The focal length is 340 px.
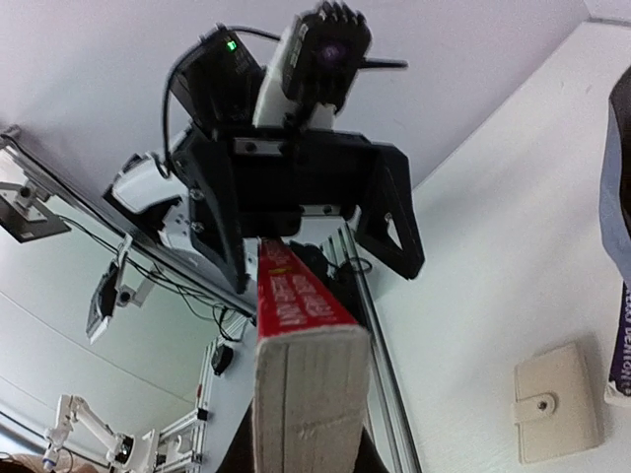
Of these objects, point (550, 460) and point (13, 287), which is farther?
point (13, 287)

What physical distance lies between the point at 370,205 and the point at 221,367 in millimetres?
709

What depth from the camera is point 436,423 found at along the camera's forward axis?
1.079ft

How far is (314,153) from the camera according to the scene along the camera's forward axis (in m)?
0.195

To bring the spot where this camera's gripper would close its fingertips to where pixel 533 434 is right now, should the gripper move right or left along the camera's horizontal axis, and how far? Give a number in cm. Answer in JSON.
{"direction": "right", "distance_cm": 20.1}

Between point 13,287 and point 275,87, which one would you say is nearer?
point 275,87

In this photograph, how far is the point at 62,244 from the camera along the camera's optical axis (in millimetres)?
1041

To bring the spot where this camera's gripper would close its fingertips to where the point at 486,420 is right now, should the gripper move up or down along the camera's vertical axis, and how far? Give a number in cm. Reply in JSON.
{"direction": "down", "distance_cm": 13.9}

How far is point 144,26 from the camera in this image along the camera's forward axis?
1.511ft

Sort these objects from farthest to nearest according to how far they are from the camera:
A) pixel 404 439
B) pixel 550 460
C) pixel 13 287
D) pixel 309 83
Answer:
pixel 13 287 > pixel 404 439 > pixel 550 460 > pixel 309 83

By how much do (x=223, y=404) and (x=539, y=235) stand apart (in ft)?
2.305

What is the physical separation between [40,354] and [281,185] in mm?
1933

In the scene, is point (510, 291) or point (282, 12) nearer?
point (510, 291)

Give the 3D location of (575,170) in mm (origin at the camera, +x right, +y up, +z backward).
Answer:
(353, 88, -348)

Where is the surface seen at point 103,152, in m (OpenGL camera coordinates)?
(-0.408, 0.169, -0.578)

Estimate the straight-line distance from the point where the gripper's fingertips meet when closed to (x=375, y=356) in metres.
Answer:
0.394

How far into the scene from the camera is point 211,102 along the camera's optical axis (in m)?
0.234

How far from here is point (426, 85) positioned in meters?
0.549

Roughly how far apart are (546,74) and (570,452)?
0.606 m

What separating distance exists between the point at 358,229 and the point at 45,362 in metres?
1.995

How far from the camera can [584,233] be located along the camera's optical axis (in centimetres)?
30.2

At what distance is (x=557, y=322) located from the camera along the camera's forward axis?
28.1 centimetres

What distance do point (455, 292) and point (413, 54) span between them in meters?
0.406

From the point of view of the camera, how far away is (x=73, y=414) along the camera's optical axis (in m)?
0.677

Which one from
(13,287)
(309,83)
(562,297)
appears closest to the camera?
(309,83)

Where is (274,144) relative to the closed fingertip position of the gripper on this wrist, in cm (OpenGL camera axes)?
(-2.2, 10.6, -10.1)

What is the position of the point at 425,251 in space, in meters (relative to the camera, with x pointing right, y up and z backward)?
(0.184, -0.023, -0.514)
